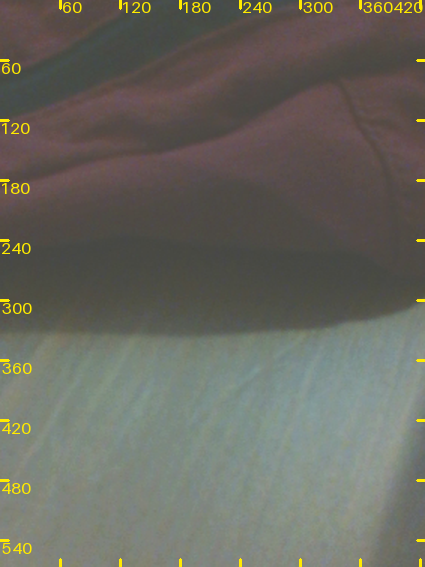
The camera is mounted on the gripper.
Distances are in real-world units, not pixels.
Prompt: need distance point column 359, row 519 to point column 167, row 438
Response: About 2.5 centimetres apart.

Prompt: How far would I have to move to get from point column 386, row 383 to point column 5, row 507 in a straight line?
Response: My estimate is 5.2 centimetres.

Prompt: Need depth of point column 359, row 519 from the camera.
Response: Around 10.6 centimetres.

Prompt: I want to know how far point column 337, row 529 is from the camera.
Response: Around 10.5 centimetres.

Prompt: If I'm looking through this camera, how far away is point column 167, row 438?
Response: Close to 11.0 centimetres.

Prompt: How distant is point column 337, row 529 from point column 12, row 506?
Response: It comes to 3.7 centimetres.

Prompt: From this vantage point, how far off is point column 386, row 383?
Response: Approximately 12.1 centimetres.

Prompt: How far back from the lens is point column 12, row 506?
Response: Looks like 10.1 centimetres.

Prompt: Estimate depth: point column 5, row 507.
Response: I'd say 10.1 centimetres.

